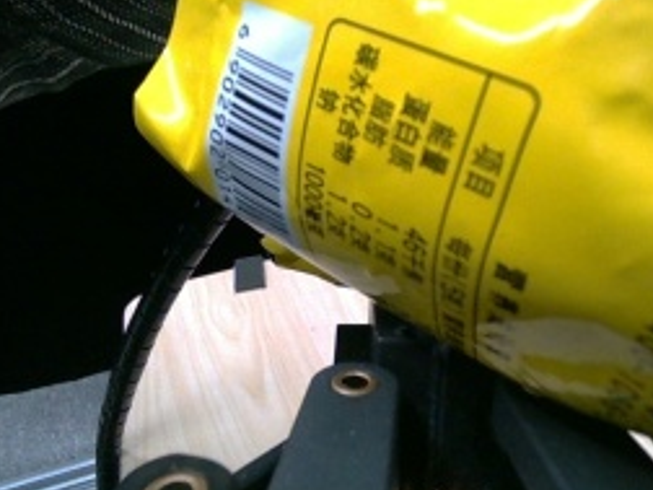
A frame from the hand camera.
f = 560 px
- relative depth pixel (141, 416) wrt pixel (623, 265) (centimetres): 24.2
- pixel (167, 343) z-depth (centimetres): 35.3
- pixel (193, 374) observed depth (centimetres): 32.4
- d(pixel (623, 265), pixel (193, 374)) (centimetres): 29.5
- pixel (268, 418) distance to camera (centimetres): 28.3
